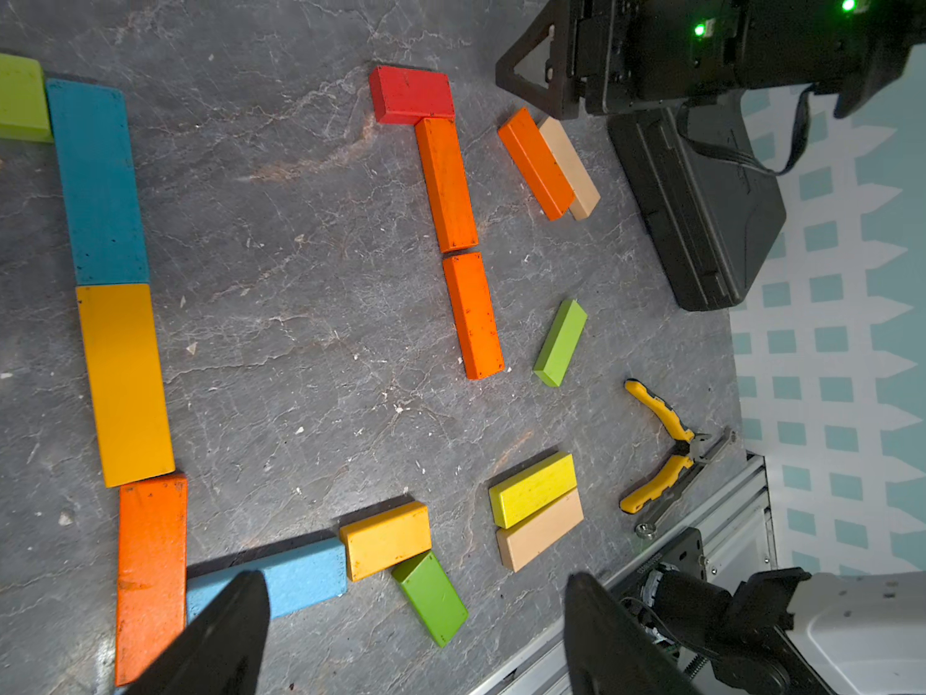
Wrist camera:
the tan block at (554, 135) horizontal side vs hand ... right
the light blue body block at (87, 110) left-right offset from the jaws ... left 154 millimeters
TCP correction for the red block at (409, 94) ... left 2 millimeters, then up 113 millimeters
the light blue body block at (87, 110) approach depth from the fingertips ... 164 millimeters
wrist cam up-down from the gripper axis to the tan block at (554, 135) ... up 89 millimeters
gripper line to the light blue body block at (87, 110), vertical (wrist cam) ... up 99 millimeters
